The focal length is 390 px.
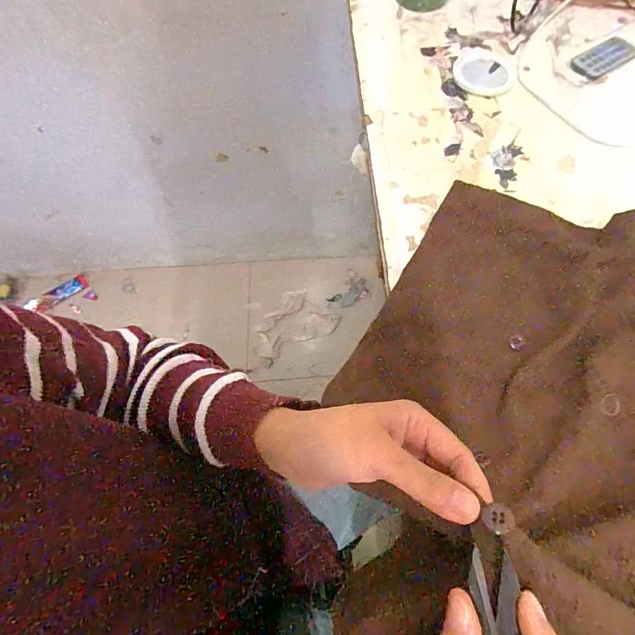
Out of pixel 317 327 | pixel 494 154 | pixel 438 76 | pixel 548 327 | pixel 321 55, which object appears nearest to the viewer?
pixel 548 327

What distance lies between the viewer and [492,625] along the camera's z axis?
0.16 meters

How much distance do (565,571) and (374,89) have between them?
49.1 cm

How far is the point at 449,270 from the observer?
35.1cm

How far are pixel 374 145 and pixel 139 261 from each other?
95.9 cm

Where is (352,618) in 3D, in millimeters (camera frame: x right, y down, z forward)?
(29, 230, 306)

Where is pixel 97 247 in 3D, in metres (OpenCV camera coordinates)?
(-0.609, -0.202, 1.123)

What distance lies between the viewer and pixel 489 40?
1.571 ft

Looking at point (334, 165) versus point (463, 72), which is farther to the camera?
point (334, 165)

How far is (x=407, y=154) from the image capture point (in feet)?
1.36

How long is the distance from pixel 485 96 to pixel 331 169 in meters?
0.54

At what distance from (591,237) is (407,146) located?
208 mm

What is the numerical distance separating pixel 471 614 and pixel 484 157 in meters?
0.41

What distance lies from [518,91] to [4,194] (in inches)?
43.22

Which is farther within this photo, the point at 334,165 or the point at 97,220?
the point at 97,220

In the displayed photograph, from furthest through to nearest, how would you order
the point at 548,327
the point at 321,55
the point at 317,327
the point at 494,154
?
the point at 317,327 → the point at 321,55 → the point at 494,154 → the point at 548,327

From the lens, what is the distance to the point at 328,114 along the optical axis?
0.80m

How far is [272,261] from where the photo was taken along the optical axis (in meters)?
1.22

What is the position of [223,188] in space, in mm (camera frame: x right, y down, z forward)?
(-232, -330, 987)

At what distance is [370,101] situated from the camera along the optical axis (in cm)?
45.0

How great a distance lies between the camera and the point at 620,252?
33.5 centimetres

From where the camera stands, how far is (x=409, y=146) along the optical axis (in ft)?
1.38

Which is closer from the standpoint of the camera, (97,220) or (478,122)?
(478,122)
